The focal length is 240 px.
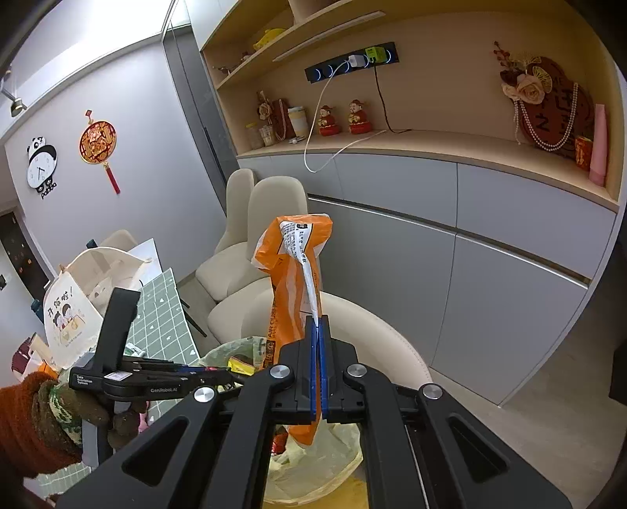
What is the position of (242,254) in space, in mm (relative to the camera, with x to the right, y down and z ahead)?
(-430, -53, 1412)

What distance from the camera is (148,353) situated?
46.9cm

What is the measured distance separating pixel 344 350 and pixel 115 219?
2350 mm

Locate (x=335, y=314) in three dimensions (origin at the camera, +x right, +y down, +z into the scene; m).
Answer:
(0.028, 0.068, 0.313)

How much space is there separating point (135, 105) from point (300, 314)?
7.870 feet

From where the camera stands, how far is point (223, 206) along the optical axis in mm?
2161

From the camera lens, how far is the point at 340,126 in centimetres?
98.4

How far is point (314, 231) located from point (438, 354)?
1.03m

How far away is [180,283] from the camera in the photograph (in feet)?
7.16

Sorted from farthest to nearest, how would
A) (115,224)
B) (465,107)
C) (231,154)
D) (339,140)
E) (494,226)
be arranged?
(115,224), (231,154), (339,140), (465,107), (494,226)

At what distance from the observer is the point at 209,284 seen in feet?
4.20

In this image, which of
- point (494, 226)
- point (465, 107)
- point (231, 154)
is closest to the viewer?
point (494, 226)

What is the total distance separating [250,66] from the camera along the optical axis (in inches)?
32.66

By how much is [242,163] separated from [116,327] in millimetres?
1350

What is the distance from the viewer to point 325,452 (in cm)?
24.5

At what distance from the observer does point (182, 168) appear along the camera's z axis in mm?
1858

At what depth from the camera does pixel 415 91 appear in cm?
63.2

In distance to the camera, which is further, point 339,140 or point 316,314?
point 339,140

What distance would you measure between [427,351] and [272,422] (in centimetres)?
108.9

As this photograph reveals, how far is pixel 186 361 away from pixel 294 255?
17.77 inches

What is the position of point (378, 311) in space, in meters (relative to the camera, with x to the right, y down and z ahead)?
(0.304, 0.227, 1.092)

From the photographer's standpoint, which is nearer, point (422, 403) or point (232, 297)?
point (422, 403)

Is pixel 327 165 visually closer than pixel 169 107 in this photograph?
Yes
